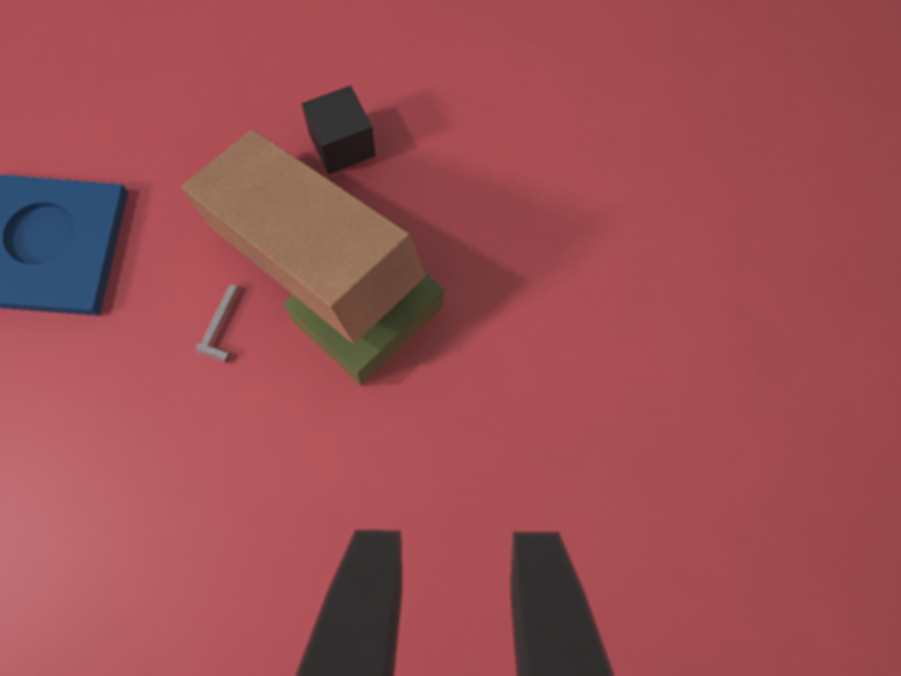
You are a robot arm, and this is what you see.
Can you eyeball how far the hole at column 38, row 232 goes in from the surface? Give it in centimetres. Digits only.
0.5

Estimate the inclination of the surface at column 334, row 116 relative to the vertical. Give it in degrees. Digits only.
90

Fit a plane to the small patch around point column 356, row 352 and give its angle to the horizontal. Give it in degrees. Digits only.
0

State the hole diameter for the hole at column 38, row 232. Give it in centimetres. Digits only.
3.5

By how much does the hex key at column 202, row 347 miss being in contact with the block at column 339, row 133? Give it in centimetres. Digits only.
8.0

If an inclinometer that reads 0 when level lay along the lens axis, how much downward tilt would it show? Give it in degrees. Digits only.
71

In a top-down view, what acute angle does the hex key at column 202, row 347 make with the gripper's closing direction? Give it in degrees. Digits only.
71

